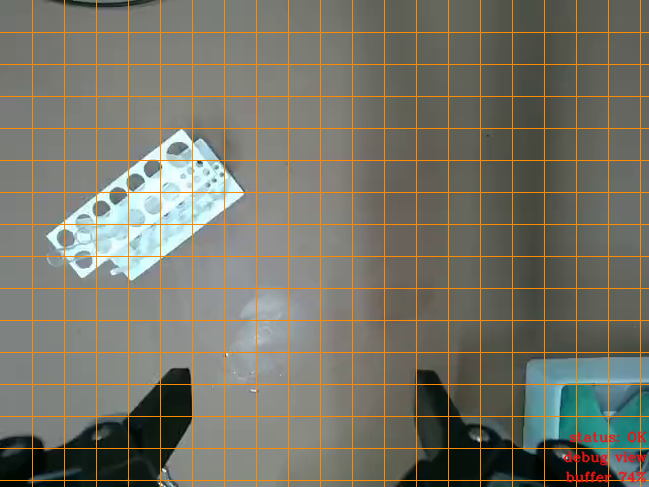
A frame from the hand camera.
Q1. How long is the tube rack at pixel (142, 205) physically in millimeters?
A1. 239

